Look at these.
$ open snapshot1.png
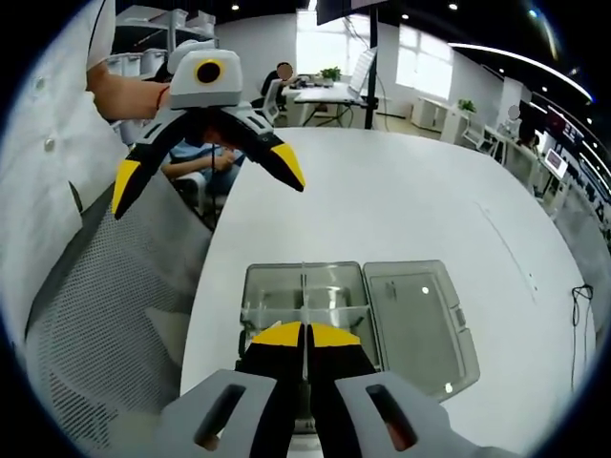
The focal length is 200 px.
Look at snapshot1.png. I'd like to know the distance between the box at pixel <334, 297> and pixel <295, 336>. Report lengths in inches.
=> 5.2
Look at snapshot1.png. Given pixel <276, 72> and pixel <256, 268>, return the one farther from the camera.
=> pixel <276, 72>
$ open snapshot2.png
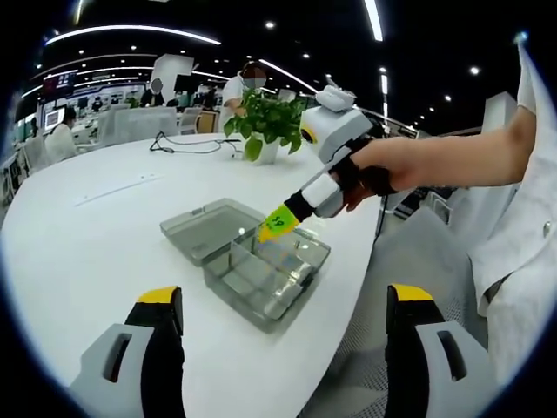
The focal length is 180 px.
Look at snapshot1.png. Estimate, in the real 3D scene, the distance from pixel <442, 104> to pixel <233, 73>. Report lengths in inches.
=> 191.8
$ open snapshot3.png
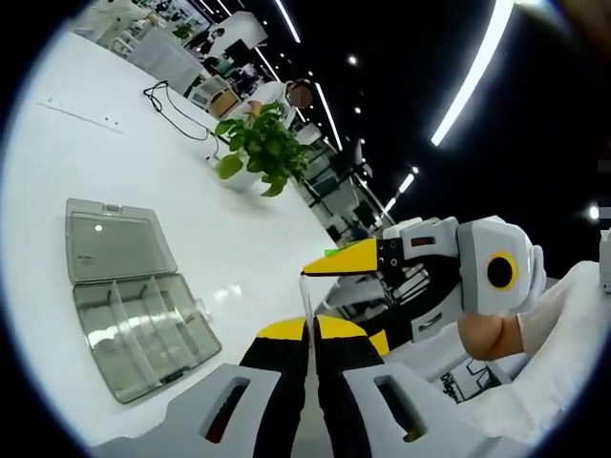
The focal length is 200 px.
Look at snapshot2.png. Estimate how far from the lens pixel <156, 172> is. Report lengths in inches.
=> 18.2
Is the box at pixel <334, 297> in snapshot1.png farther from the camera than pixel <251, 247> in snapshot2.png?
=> No
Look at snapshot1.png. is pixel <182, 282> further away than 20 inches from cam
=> No
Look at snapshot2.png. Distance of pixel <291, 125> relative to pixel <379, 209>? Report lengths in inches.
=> 17.7
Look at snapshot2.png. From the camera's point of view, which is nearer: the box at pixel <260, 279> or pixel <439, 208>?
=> box at pixel <260, 279>
